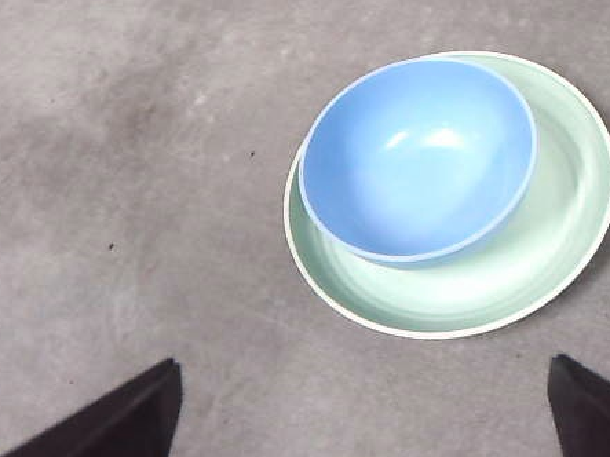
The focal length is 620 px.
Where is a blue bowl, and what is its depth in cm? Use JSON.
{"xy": [416, 164], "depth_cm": 41.3}
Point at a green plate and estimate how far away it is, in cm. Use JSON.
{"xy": [478, 292], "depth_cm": 35.8}
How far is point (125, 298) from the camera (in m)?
0.429
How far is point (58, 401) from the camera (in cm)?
40.5
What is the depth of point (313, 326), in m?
0.382
